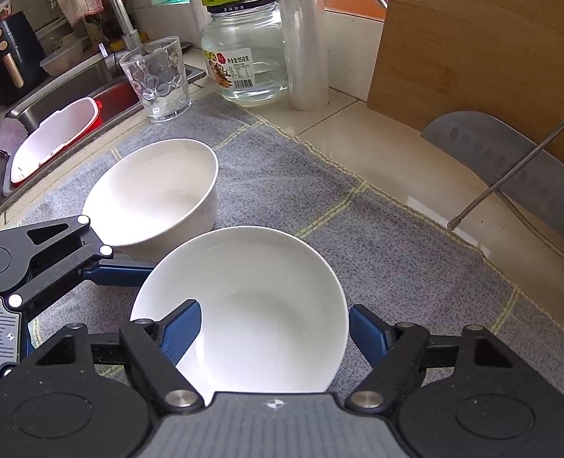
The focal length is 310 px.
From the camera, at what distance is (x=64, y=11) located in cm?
42.4

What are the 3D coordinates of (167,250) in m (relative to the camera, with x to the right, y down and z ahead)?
(-0.076, 0.014, 0.200)

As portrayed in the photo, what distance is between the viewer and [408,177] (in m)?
0.269

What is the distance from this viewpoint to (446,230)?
22.7 centimetres

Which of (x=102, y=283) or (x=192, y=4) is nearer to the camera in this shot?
(x=102, y=283)

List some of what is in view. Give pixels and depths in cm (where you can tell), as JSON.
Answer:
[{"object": "wire rack", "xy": [510, 173]}, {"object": "sink", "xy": [53, 101], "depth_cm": 72.1}, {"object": "grey checked cloth", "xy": [392, 241], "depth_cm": 22.6}, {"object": "glass jar", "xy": [244, 59]}, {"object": "drinking glass", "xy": [159, 80]}, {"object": "upright cutting board", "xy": [497, 29], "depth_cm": 14.2}]

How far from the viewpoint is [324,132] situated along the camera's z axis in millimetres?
323

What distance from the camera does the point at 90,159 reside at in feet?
1.172

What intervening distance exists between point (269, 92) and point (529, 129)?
0.296 metres

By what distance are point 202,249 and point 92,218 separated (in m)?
0.112

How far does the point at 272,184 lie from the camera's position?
0.902 ft

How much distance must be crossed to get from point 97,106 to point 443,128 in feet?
1.777

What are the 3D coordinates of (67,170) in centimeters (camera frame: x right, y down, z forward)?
(-29.2, -8.2, 35.4)

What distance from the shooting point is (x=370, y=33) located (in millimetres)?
285

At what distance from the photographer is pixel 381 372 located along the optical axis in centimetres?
6.7

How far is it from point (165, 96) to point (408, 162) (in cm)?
29.7

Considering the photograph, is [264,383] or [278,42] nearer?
[264,383]

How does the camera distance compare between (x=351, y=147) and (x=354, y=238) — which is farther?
(x=351, y=147)
